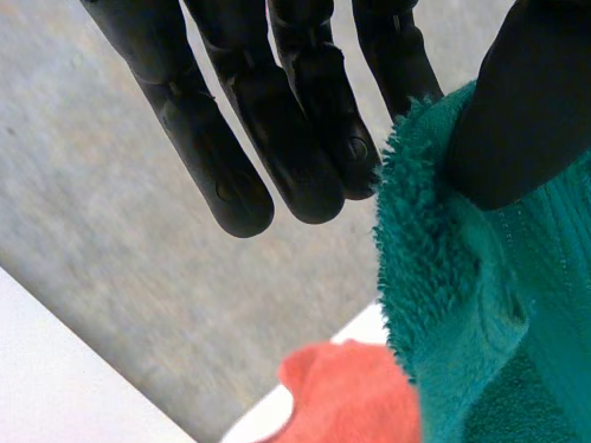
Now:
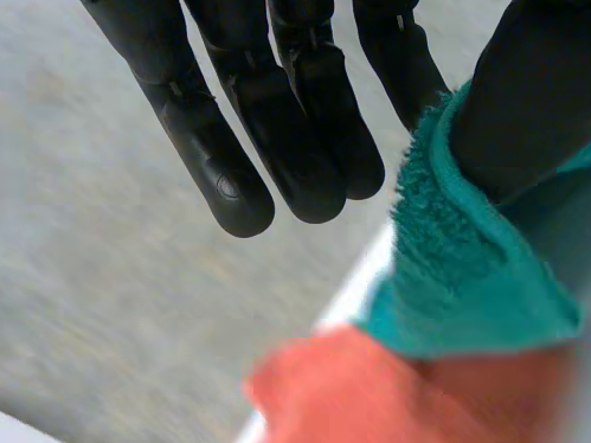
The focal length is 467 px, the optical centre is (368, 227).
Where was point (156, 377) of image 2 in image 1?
[202, 335]
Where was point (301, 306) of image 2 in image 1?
[336, 303]
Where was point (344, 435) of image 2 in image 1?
[370, 442]
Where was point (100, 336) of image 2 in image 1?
[163, 290]
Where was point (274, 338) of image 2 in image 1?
[306, 325]
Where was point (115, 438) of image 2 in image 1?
[157, 377]
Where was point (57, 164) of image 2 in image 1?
[161, 137]
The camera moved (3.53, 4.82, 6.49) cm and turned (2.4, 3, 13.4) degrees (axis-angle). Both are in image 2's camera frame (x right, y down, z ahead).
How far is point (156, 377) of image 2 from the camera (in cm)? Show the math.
Match in image 1: (202, 335)
Lens distortion: small
With the camera's turn undone = (202, 335) rotated by (-2.4, -3, -13.4) degrees = (205, 398)
Parallax in x = 205 - 156 = 49 px
Pixels from centre = 205 - 368 = -163 px
Depth = (focal length * move right - pixels from centre * move ahead) / parallax = (467 * 3.53 - (-163) * 6.49) / 49 = (1648.51 - (-1057.87)) / 49 = 2706.38 / 49 = 55.2 cm
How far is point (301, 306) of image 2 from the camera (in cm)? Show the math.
Match in image 1: (336, 303)
Lens distortion: small
With the camera's turn undone = (336, 303) rotated by (-2.4, -3, -13.4) degrees = (332, 332)
Parallax in x = 332 - 301 = 31 px
Pixels from centre = 332 - 368 = -36 px
Depth = (focal length * move right - pixels from centre * move ahead) / parallax = (467 * 3.53 - (-36) * 6.49) / 31 = (1648.51 - (-233.64)) / 31 = 1882.15 / 31 = 60.7 cm
